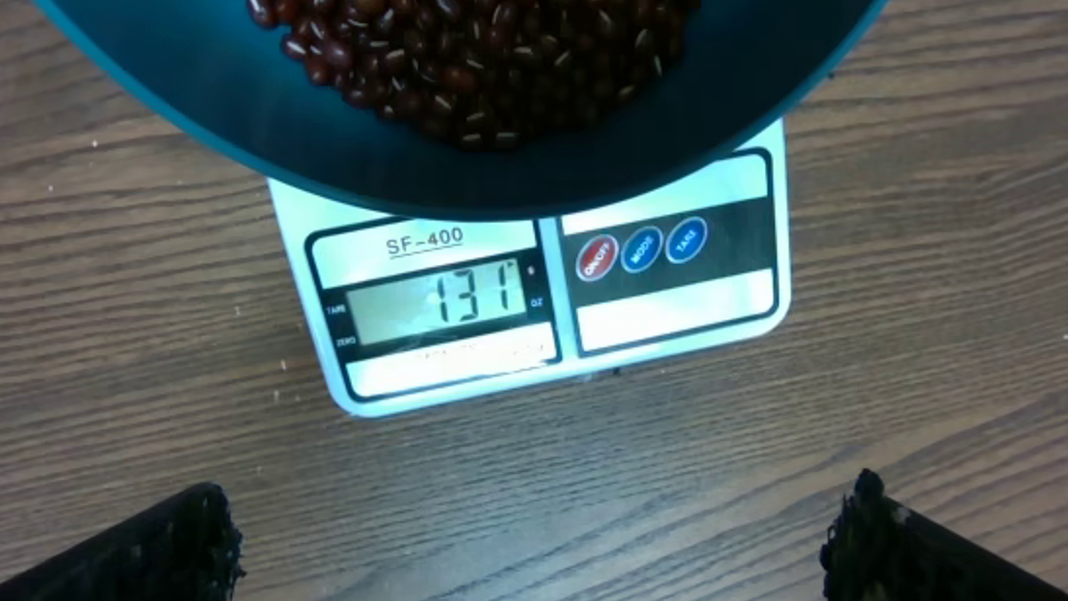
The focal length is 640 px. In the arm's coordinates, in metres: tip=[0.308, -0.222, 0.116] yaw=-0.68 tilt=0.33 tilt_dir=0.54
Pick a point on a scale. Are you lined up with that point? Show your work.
Scale: at (672, 317)
Spot straight below the gripper: (505, 353)
Error right in the image ≈ 0.054 m
Error up in the image ≈ 0.011 m
Image right, in the arm's axes = (cos(yaw), sin(yaw)) = (cos(-0.68), sin(-0.68)) = (0.778, -0.629)
Image up, in the arm's axes = (-sin(yaw), cos(yaw)) = (0.629, 0.778)
Move = error right * image right + error up * image up = 0.054 * (0.778, -0.629) + 0.011 * (0.629, 0.778) = (0.049, -0.025) m
Goal = tip + move = (0.308, -0.222) + (0.049, -0.025) = (0.357, -0.247) m
Length of the move = sqrt(0.049^2 + (-0.025)^2) = 0.055 m
Lined up (within 0.02 m)? 0.055 >= 0.02, so no
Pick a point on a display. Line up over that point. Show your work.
Display: at (440, 301)
Spot straight below the gripper: (505, 353)
Error right in the image ≈ -0.019 m
Error up in the image ≈ 0.018 m
Image right, in the arm's axes = (cos(yaw), sin(yaw)) = (cos(-0.68), sin(-0.68)) = (0.778, -0.629)
Image up, in the arm's axes = (-sin(yaw), cos(yaw)) = (0.629, 0.778)
Move = error right * image right + error up * image up = -0.019 * (0.778, -0.629) + 0.018 * (0.629, 0.778) = (-0.003, 0.026) m
Goal = tip + move = (0.308, -0.222) + (-0.003, 0.026) = (0.305, -0.196) m
Length of the move = sqrt((-0.003)^2 + 0.026^2) = 0.026 m
Lined up to begin with (within 0.02 m)? 0.026 >= 0.02, so no
